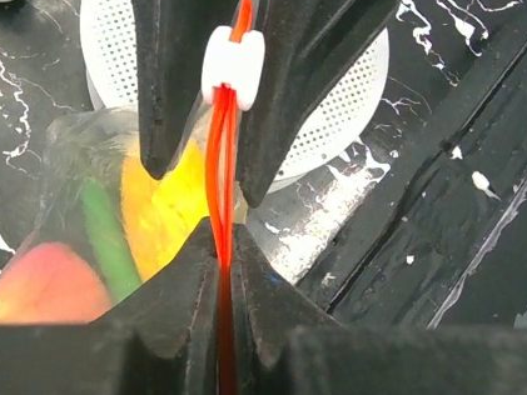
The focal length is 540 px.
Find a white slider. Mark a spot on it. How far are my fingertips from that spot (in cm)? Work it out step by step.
Where the fingertips would meet: pixel (223, 229), depth ≈ 14.9 cm
White slider: pixel (233, 68), depth ≈ 11.6 cm
Forward = object depth - fingertip depth = 11.6 - 14.9 = -3.3 cm
Right of the fingertips ≈ 0.3 cm
Down from the fingertips ≈ -3.8 cm
Straight-line distance = √(forward² + right² + down²) = √((-3.3)² + 0.3² + (-3.8)²) = 5.0 cm
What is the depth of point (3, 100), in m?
0.368
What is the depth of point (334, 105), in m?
0.343
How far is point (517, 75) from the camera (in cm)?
46.1
